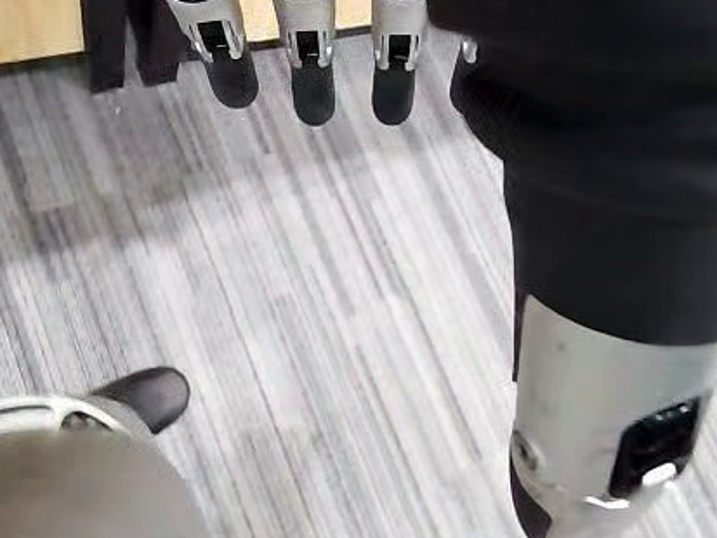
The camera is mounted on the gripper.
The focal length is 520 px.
**Verify: the spot at pixel x=327, y=431 has smaller depth from the camera than the spot at pixel x=625, y=96.**
No.

**Can you tell me which is farther away, the spot at pixel x=625, y=474 or the spot at pixel x=474, y=252?**
spot at pixel x=474, y=252

**From this vantage point, how far off is the spot at pixel x=464, y=330 in metres? Just the number.**
0.705

